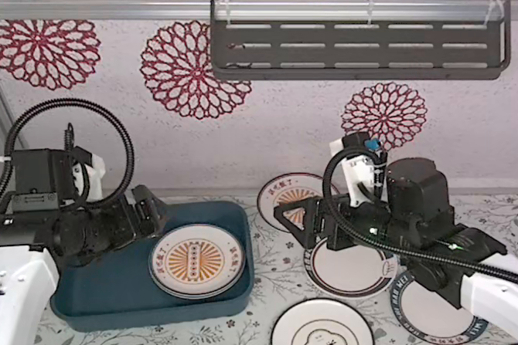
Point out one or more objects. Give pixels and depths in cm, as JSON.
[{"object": "white plate cloud emblem", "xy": [319, 343], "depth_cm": 100.4}]
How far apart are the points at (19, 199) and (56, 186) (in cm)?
4.1
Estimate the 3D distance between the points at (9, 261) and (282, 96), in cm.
69.2
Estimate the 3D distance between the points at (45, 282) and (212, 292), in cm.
50.3
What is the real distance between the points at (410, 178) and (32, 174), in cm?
41.5
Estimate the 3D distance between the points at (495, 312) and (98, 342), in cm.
69.8
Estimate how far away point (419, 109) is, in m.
1.146
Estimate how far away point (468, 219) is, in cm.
120.7
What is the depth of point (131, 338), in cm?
102.0
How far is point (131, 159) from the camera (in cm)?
69.4
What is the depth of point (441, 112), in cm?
115.0
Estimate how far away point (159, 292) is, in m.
1.055
